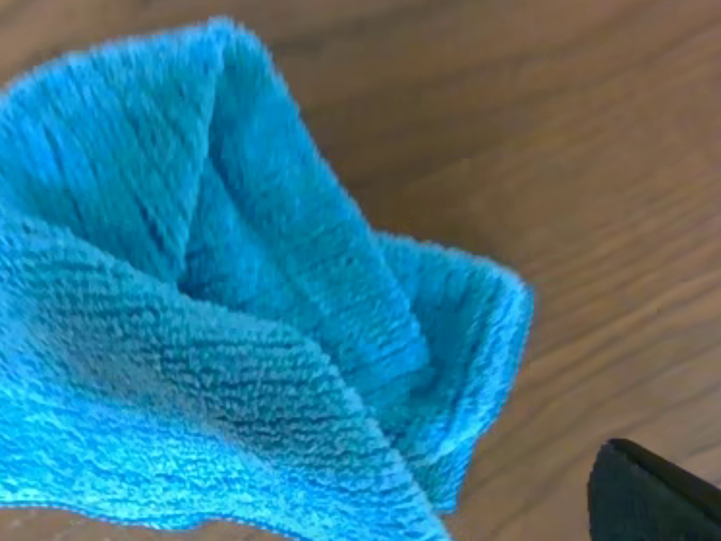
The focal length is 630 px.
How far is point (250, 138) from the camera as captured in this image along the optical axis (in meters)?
0.169

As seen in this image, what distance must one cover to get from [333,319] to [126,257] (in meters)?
0.057

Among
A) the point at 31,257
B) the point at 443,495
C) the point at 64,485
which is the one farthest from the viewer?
the point at 443,495

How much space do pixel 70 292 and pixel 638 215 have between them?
6.91 inches

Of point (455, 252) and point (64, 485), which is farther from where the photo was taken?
point (455, 252)

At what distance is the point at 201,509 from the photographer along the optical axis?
14.8 centimetres

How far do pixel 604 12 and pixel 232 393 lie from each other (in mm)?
186

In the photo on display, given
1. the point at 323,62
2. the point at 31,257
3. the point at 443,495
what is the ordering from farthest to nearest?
the point at 323,62, the point at 443,495, the point at 31,257

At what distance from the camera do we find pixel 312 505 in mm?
140

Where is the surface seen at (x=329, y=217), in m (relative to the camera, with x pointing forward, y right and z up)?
(0.175, -0.009, 0.015)

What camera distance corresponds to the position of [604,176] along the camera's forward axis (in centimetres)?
21.5

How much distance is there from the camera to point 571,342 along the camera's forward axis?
0.667 ft

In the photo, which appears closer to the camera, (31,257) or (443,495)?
(31,257)

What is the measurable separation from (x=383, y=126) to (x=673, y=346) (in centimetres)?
11.4

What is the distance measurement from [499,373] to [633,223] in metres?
0.079

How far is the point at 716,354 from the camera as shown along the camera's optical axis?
209 mm

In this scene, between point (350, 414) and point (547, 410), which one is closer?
point (350, 414)

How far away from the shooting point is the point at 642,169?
21.7 centimetres

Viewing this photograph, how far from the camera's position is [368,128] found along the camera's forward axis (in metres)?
0.207

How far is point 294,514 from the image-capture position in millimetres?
144

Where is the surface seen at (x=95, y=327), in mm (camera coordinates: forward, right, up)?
(124, -55, -12)

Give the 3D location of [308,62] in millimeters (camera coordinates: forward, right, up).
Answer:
(209, -18, 70)

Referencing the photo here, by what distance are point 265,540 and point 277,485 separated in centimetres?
5.4
